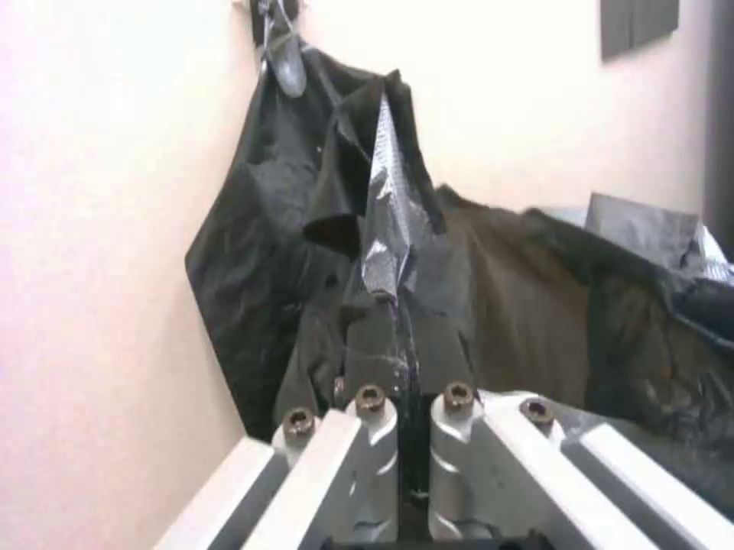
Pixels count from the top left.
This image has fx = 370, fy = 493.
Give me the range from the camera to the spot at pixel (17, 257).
Around 29.7cm.
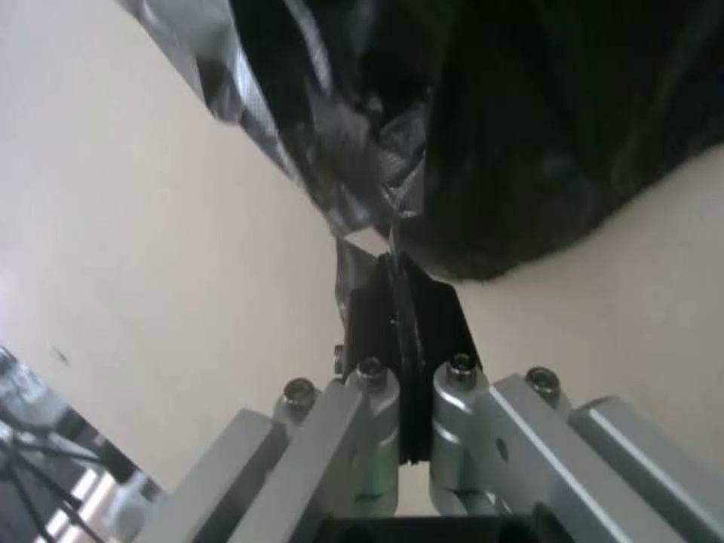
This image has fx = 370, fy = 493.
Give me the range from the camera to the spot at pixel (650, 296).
Around 32.8cm.
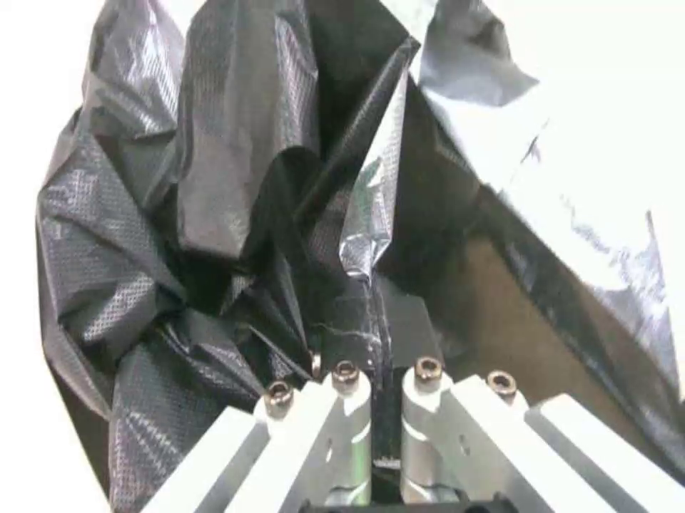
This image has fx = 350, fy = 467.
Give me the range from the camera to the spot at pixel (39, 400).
Around 22.4cm.
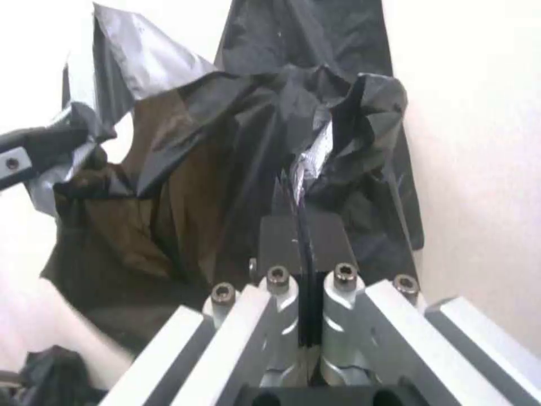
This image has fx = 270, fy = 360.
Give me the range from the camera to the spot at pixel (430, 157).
Around 37.5cm.
